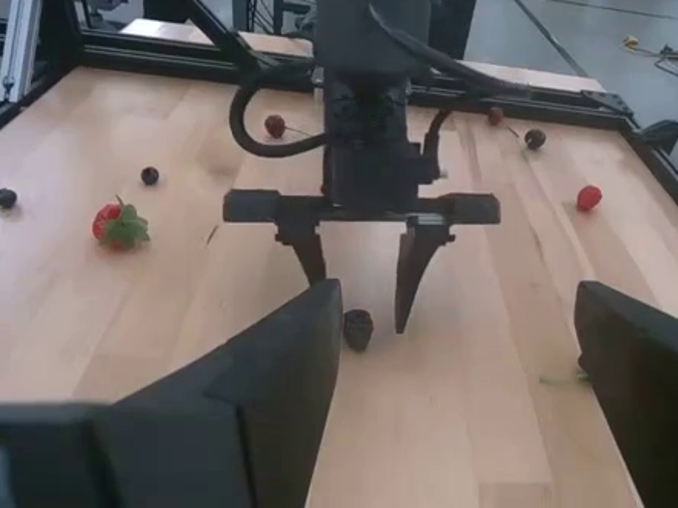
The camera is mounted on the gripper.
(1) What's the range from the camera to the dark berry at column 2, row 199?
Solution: 39.1 cm.
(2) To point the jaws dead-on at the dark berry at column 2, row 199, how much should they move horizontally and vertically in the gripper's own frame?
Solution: It's 33.1 cm left and 6.0 cm down.
